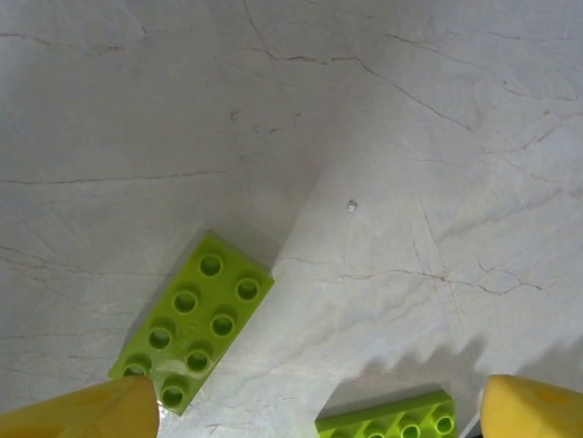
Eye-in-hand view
<question>The gripper should back off from the lime-green lego at pixel (218, 288); which way should it move sideways?</question>
<answer>right</answer>
<question>Would the fingertips overshoot the lime-green lego at pixel (218, 288) if the gripper advanced 14 cm?</question>
<answer>yes</answer>
